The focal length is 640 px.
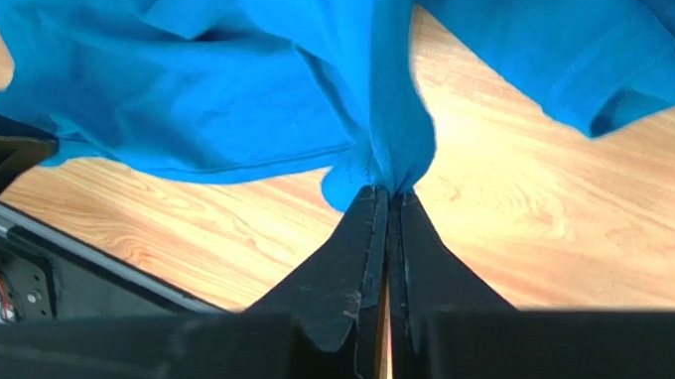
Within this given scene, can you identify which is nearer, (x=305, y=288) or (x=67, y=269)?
(x=305, y=288)

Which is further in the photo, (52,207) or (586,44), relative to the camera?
(52,207)

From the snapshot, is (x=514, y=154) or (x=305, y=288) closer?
(x=305, y=288)

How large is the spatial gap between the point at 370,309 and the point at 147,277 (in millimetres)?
463

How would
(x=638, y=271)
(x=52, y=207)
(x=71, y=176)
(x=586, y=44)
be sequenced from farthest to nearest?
1. (x=52, y=207)
2. (x=71, y=176)
3. (x=638, y=271)
4. (x=586, y=44)

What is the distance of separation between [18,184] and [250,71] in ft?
0.924

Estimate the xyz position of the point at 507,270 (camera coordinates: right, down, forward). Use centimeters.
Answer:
(9.2, 4.3, 34.6)

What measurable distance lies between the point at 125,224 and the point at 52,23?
0.508ft

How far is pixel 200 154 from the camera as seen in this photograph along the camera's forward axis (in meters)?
0.403

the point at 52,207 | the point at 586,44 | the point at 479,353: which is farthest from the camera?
the point at 52,207

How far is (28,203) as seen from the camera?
54.4 cm

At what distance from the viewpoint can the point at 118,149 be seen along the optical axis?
413 mm

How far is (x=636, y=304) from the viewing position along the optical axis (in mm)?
317

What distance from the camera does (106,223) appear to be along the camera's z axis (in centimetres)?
50.4

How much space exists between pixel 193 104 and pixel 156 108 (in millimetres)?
30

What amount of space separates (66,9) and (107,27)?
3.3 cm

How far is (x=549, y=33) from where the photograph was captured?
245mm

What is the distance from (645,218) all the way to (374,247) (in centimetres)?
23.3

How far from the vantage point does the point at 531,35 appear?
0.818 ft

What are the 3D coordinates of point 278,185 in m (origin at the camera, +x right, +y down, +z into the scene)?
(-0.035, -0.004, 0.398)

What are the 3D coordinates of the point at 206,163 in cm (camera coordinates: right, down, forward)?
(-7.9, -1.7, 40.1)

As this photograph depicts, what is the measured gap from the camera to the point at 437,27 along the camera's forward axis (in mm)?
297

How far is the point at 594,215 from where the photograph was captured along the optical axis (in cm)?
30.4
